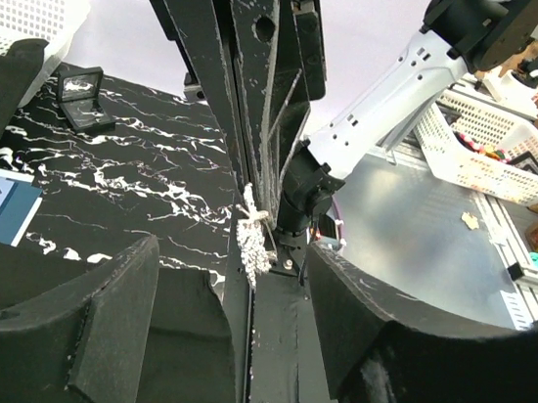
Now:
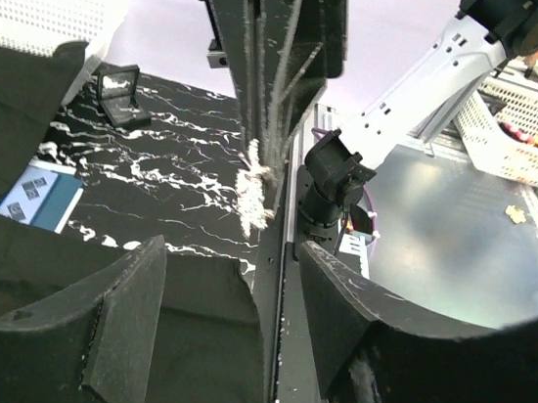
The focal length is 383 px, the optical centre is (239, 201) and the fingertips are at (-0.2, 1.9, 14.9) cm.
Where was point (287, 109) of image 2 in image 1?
[275, 141]
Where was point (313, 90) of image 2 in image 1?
[298, 116]
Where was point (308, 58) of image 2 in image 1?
[290, 88]
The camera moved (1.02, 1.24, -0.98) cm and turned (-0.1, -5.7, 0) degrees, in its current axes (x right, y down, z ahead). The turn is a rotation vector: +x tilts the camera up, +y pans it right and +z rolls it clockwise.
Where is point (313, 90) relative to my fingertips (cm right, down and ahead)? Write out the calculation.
Match in image 1: (298, 116)
Lens distortion: small
Without the rotation = (298, 116) rotated by (0.1, 5.7, 0) degrees = (338, 114)
Parallax in x = 338 - 313 = 25 px
Pixels from centre = 338 - 239 = 99 px
Depth = (focal length * move right - pixels from centre * move ahead) / parallax = (383 * 1.02 - 99 * (-0.98)) / 25 = (390.66 - (-97.02)) / 25 = 487.68 / 25 = 19.5 cm
Right of the camera = (x - centre x) * depth / focal length = (313 - 239) * 19.5 / 383 = 3.8 cm
Down from the camera = (y - centre y) * depth / focal length = (90 - 201) * 19.5 / 383 = -5.7 cm
Offset = (right, down, depth) - fingertips = (3.8, -5.7, 19.5) - (-0.2, 1.9, 14.9) = (4.0, -7.6, 4.6) cm
If I closed now, would that point be between the fingertips? no
